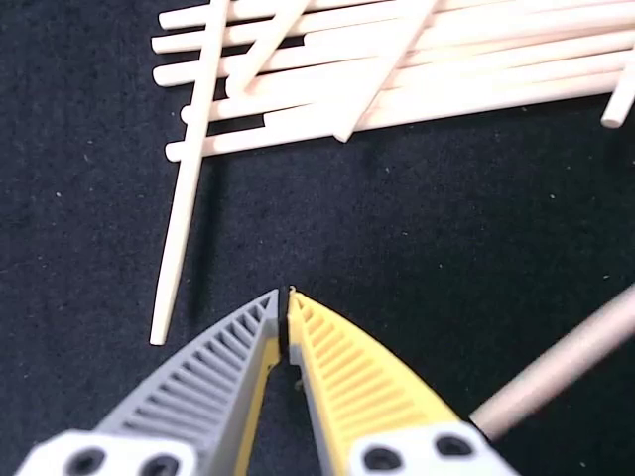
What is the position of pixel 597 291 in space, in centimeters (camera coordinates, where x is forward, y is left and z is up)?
(12.9, -8.3, -1.7)

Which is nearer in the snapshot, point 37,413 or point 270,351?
point 270,351

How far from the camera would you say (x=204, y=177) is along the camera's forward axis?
0.460 ft

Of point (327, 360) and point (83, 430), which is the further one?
point (83, 430)

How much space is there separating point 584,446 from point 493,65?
0.365 ft

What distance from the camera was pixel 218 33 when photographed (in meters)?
0.135

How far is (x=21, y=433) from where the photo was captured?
139mm

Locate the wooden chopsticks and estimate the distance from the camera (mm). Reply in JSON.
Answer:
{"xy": [397, 79], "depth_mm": 132}

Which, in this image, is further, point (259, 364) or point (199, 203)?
point (199, 203)

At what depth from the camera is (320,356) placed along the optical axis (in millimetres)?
100

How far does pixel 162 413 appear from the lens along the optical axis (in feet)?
0.274

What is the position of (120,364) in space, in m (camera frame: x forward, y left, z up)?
(0.138, 0.057, -0.040)

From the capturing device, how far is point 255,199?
138mm

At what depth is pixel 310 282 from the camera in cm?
13.5

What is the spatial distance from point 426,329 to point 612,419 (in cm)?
5.7

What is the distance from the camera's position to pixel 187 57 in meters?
0.143

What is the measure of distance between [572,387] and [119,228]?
14.2 centimetres
